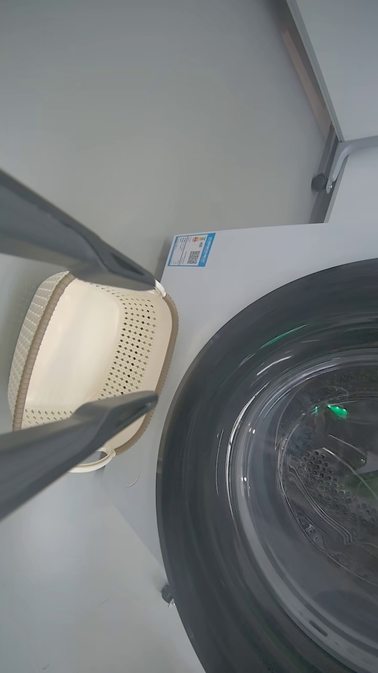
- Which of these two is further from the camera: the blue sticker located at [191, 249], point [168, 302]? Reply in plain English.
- In terms of distance to the camera, between the blue sticker located at [191, 249] and point [168, 302] the larger belongs to the blue sticker located at [191, 249].
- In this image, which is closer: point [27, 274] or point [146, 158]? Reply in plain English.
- Measured from the camera, the closer of point [27, 274] and point [146, 158] is point [27, 274].
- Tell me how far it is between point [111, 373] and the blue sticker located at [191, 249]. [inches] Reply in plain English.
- The vector from point [111, 373] to the blue sticker located at [191, 249] has a length of 10.5 inches.
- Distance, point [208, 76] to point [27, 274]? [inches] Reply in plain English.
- The direct distance between point [208, 76] and point [27, 274] works out to 20.2 inches.
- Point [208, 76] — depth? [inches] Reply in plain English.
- From the lens, point [208, 76] is about 18.9 inches away.
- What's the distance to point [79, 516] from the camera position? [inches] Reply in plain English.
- The range from the camera to point [79, 516] is 20.2 inches.
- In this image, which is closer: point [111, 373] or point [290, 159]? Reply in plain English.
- Comparing how far point [111, 373] and point [290, 159] are from the camera, the nearer is point [111, 373].
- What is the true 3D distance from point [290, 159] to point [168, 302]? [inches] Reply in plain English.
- The estimated distance from point [168, 302] to point [290, 159] is 25.1 inches.
